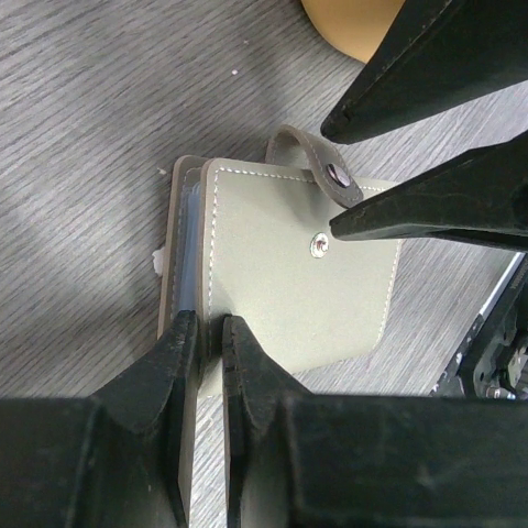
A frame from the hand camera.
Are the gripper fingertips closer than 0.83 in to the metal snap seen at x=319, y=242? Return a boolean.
false
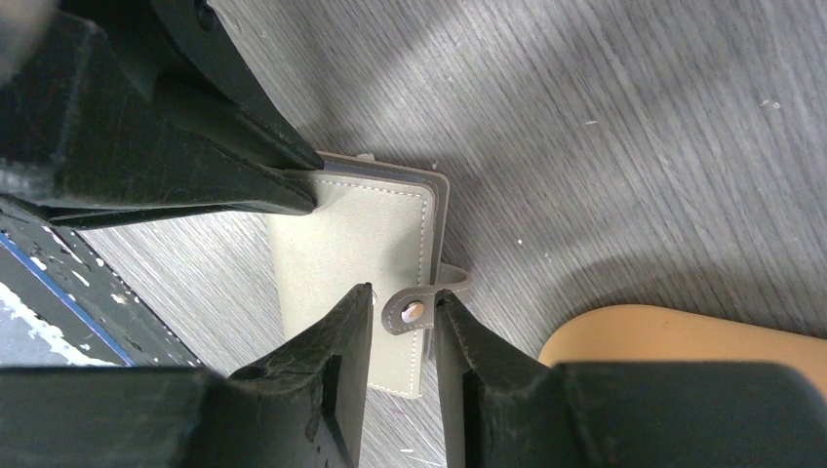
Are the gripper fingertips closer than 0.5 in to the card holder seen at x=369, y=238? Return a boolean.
false
